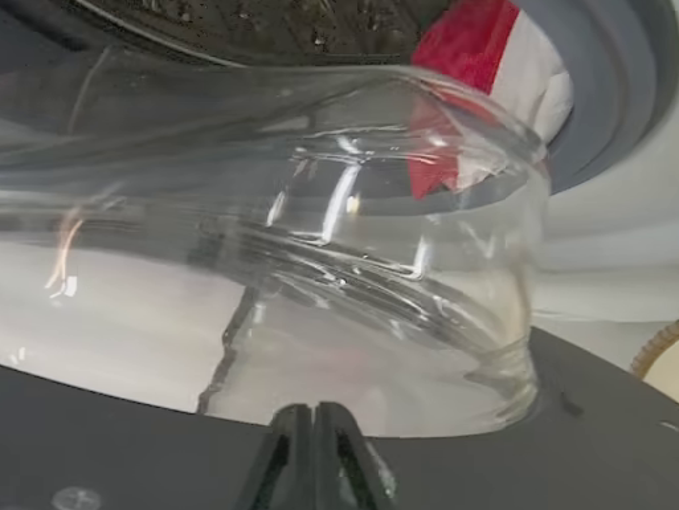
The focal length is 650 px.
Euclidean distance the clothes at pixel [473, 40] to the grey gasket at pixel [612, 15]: 13.8 cm.
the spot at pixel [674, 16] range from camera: 19.4 cm.
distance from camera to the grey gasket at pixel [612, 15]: 19.4 cm.
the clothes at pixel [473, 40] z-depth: 32.8 cm.
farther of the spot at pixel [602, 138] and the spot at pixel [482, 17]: The spot at pixel [482, 17].
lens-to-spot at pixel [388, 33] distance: 40.6 cm.
